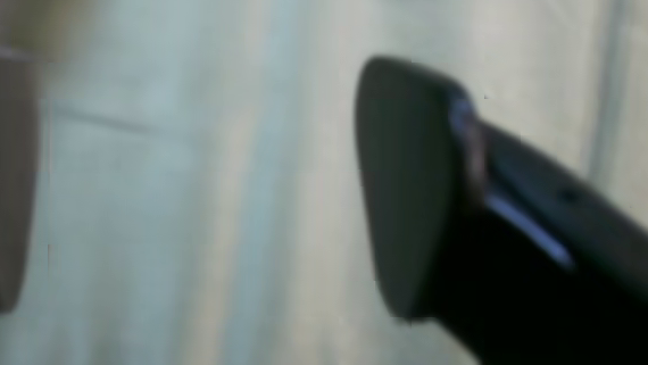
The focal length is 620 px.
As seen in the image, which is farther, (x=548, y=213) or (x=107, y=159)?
(x=107, y=159)

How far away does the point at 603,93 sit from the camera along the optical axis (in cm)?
26.7

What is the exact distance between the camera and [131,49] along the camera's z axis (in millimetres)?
227

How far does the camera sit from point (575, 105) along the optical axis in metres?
0.265

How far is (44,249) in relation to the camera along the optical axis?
0.700ft

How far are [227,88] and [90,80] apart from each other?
0.053 metres

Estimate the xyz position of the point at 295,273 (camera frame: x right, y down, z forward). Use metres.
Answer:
(-0.012, 0.033, 0.234)

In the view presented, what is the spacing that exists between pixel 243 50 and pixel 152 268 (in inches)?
3.53

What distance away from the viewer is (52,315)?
0.212 meters

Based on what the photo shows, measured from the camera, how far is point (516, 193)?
7.7cm

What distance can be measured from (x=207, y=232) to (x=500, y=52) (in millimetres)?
134

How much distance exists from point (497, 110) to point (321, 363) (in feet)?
0.384

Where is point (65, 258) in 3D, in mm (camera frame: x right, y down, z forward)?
(-94, 28, 215)

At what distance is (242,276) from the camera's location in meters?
0.230

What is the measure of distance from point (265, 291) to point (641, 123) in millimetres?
160

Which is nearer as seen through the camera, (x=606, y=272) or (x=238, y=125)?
(x=606, y=272)

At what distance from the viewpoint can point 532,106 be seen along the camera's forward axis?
261 mm

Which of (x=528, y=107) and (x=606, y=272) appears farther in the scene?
(x=528, y=107)

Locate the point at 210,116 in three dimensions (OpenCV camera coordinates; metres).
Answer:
(-0.043, -0.025, 0.232)

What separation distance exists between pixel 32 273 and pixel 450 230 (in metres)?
0.179

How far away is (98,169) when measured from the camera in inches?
8.68
